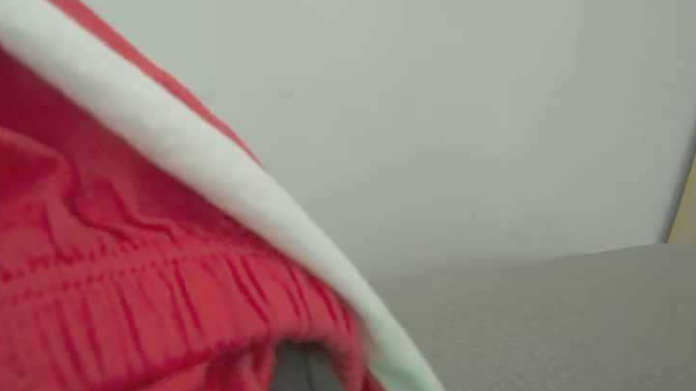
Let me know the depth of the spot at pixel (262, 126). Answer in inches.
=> ~28.5in
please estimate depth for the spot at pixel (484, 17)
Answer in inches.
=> ~33.3in
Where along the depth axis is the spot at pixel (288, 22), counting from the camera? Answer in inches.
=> ~27.4in
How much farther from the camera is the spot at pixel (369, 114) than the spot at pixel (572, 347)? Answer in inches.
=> ~13.0in
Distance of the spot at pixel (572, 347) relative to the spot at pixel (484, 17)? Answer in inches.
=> ~22.7in
